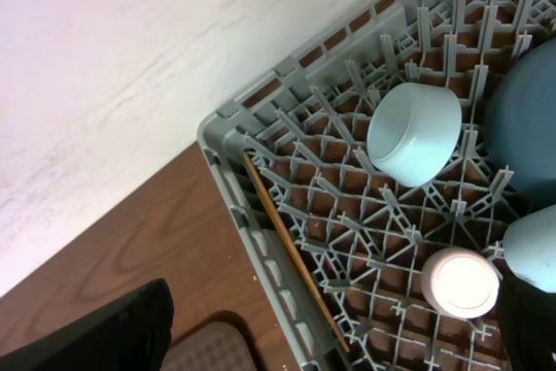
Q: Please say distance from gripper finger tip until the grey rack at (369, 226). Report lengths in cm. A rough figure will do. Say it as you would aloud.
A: thirty-three centimetres
